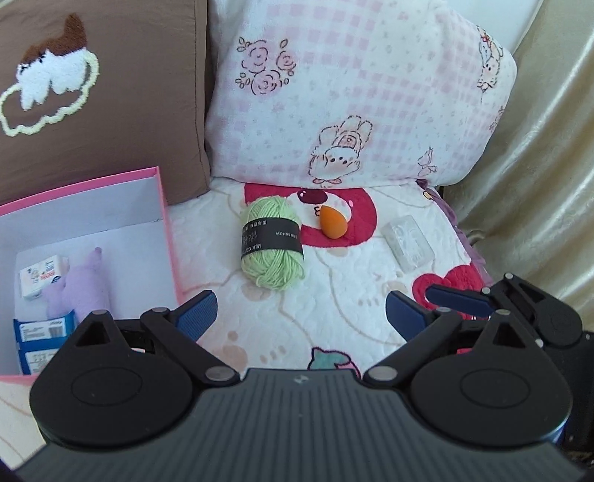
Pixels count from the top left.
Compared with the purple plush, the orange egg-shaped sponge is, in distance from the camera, farther.
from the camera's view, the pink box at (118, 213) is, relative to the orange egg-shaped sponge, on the left.
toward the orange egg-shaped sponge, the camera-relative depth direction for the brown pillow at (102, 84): farther
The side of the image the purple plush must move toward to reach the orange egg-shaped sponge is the right.
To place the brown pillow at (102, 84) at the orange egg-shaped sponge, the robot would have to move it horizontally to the right in the image.
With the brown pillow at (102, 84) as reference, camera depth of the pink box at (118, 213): farther.
